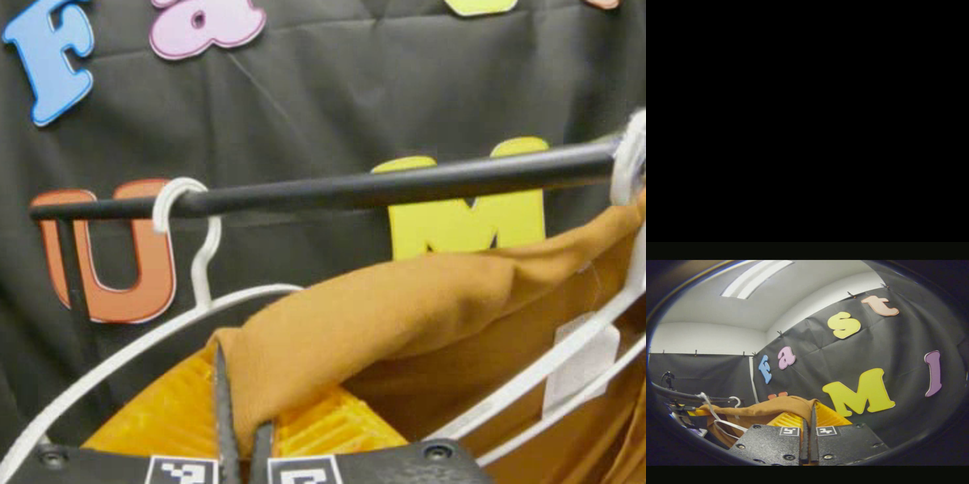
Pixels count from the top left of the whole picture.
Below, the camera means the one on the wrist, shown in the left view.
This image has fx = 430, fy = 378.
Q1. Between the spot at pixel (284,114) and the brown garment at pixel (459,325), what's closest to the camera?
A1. The brown garment at pixel (459,325).

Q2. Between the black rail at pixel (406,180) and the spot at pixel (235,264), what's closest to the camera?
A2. The black rail at pixel (406,180).

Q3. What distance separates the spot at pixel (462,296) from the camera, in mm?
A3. 146 millimetres.

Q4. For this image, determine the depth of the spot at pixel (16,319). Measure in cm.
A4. 68.9 centimetres.

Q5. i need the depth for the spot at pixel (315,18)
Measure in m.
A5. 0.607 metres.

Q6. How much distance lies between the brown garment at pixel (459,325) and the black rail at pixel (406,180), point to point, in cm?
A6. 6.8 centimetres.

